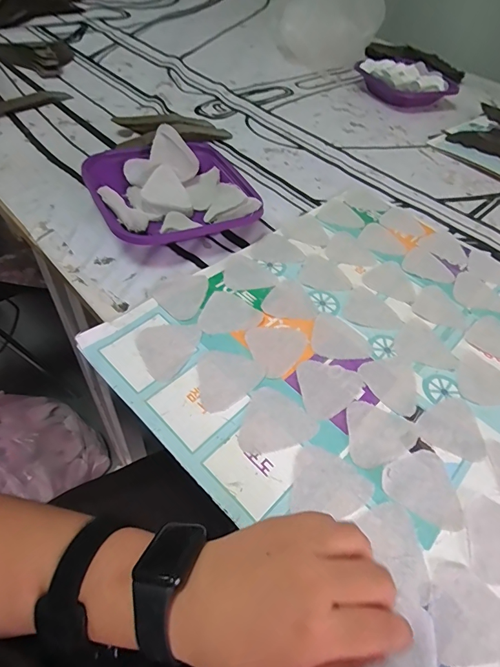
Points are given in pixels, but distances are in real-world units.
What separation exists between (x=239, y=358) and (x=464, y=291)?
28.9 centimetres

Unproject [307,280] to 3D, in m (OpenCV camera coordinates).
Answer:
(0.065, -0.061, 0.443)

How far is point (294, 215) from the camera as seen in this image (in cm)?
52.5

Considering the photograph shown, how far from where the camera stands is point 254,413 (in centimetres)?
32.8

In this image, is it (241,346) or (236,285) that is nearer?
(241,346)

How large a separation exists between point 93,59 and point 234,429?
2.830ft

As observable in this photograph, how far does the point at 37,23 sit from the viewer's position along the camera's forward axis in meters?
0.94

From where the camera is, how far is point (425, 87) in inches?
30.24

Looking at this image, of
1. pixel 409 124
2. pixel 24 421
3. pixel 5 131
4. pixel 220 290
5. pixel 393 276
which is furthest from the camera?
pixel 24 421

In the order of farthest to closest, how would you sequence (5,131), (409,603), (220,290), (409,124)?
(409,124), (5,131), (220,290), (409,603)

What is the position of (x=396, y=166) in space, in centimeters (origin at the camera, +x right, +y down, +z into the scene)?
(24.1, -27.4, 63.5)

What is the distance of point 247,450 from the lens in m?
0.31

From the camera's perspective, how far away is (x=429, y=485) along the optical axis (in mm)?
305

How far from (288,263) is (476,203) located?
349 mm

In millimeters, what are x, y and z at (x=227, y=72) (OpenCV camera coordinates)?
(-47, -552, 820)

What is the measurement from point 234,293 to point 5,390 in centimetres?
81.5

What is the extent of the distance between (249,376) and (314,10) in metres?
0.89

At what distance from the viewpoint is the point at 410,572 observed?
26.5 cm

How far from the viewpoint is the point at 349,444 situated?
1.048 ft

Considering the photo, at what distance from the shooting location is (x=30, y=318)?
892 millimetres

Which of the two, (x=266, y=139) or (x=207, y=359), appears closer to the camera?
(x=207, y=359)

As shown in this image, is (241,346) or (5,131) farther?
(5,131)

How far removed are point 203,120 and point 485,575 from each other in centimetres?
71.2
